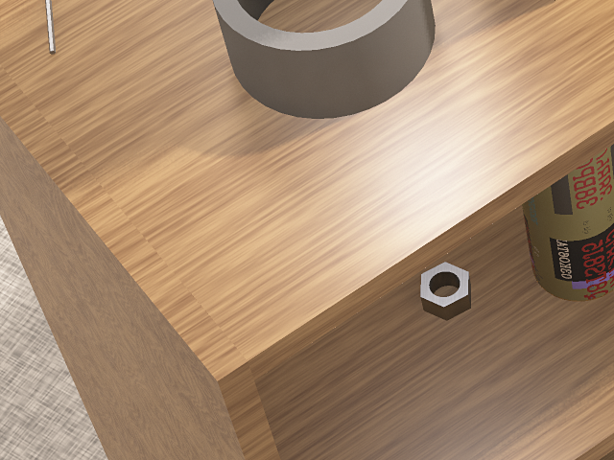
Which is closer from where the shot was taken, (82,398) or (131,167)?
(131,167)

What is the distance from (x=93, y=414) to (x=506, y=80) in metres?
0.465

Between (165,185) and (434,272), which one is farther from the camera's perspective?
(434,272)

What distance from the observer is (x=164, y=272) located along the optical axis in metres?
1.084

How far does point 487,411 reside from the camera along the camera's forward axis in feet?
4.275

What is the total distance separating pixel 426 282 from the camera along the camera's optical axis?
1341 mm

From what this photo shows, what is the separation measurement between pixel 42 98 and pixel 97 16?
0.052 m

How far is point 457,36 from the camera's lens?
44.75 inches

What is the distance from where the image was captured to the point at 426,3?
1.116m

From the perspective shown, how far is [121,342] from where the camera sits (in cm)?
122.4

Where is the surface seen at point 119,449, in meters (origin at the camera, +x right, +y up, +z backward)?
(-0.111, -0.130, -1.476)

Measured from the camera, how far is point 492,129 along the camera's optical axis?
43.37 inches

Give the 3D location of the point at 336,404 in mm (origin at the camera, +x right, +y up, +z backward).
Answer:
(16, -93, -1321)

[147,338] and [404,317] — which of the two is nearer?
[147,338]

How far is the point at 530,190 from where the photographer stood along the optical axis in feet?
3.579

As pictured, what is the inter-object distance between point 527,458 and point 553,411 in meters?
0.031

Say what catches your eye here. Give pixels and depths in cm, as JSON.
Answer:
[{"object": "nut", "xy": [440, 280], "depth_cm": 134.9}]

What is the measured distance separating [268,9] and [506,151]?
145 mm
